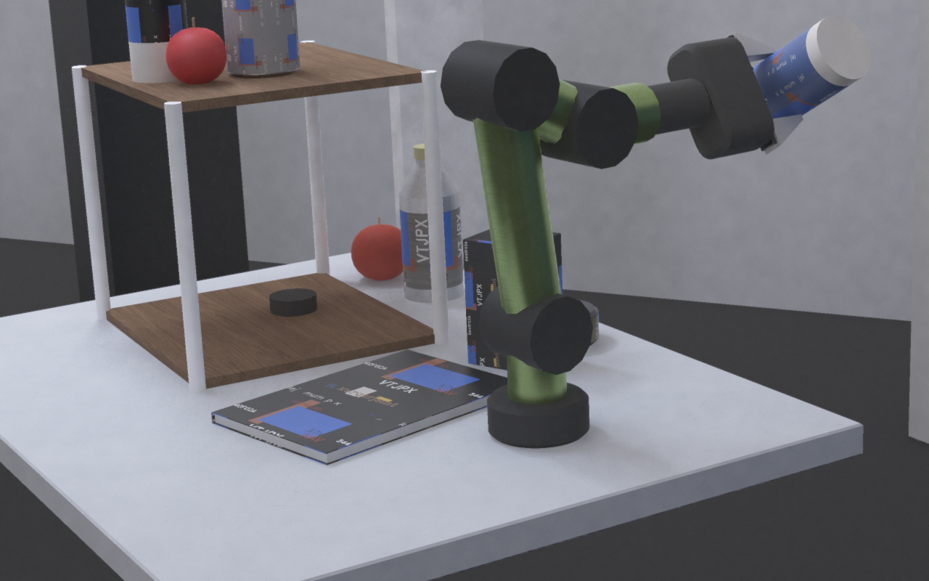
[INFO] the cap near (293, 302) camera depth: 1.9 metres
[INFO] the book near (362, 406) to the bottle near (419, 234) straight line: 0.4 metres
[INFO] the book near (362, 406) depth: 1.6 metres
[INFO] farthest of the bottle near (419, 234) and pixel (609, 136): The bottle near (419, 234)
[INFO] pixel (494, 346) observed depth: 1.6 metres
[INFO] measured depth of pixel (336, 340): 1.9 metres
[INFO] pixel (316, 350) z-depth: 1.8 metres
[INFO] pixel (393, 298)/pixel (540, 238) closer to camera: Pixel (540, 238)
